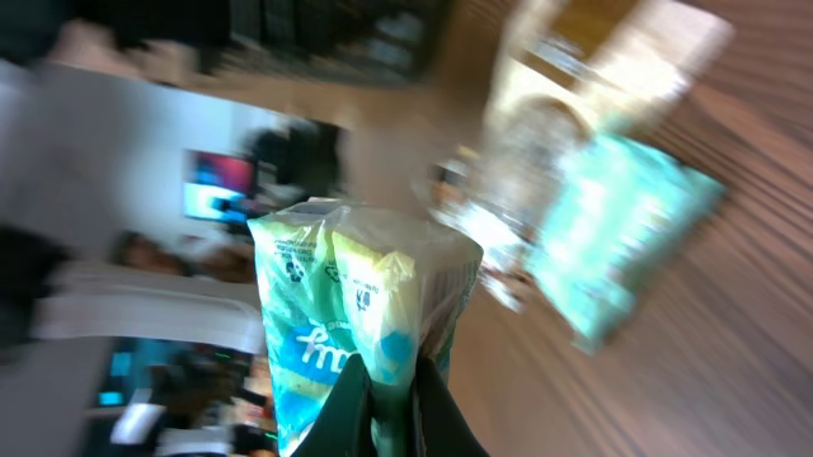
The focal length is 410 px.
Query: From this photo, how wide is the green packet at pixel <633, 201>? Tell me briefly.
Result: Width-wise, the green packet at pixel <633, 201> comes in at 2.6 in.
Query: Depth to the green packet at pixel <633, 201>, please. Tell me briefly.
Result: The range from the camera to the green packet at pixel <633, 201> is 8.2 in.
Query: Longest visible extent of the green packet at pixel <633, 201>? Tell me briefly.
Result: The physical length of the green packet at pixel <633, 201> comes to roughly 4.2 in.
